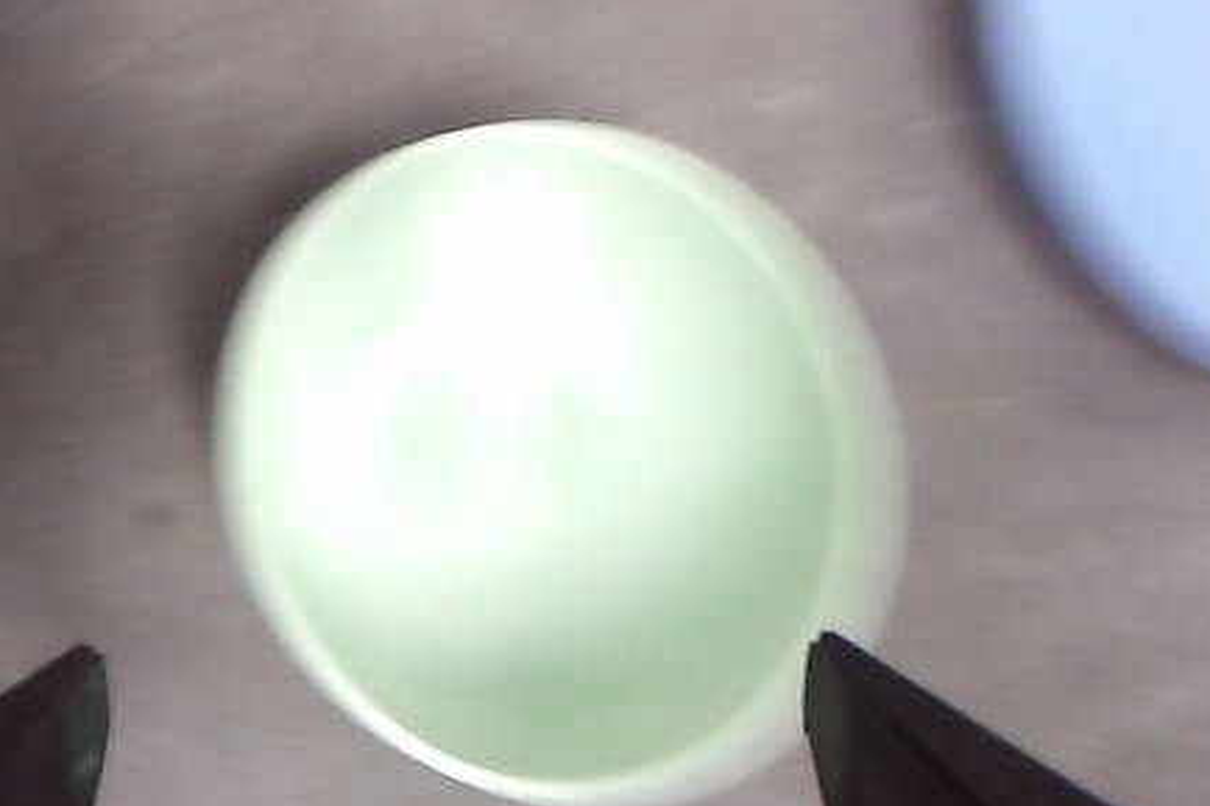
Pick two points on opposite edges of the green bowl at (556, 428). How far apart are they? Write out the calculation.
Actual size ~ 13.8 cm
Opposite edges: (358, 721), (757, 197)
Apparent size = sqrt((757 - 358)**2 + (721 - 197)**2) = 659 px
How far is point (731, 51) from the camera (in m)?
0.339
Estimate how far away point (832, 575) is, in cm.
26.9
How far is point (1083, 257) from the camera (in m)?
0.352
